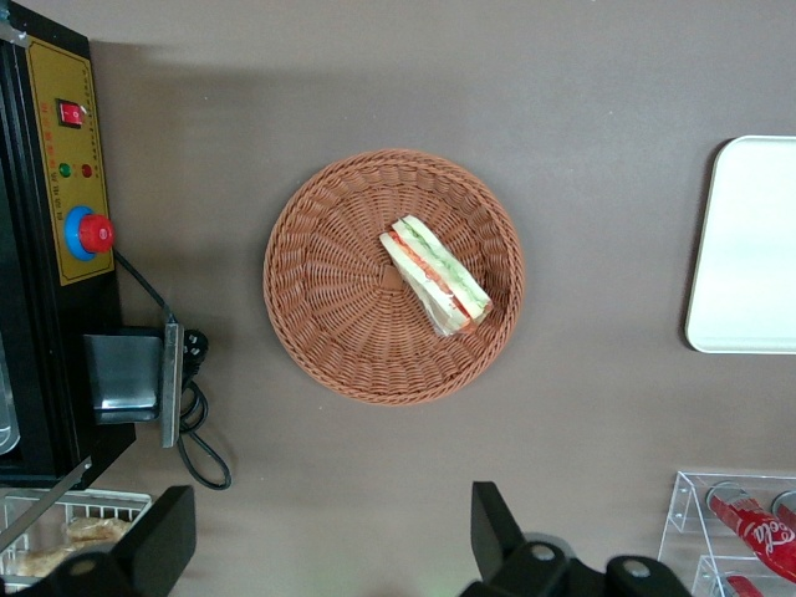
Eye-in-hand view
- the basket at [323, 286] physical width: 29 centimetres
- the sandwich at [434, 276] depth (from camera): 50 centimetres
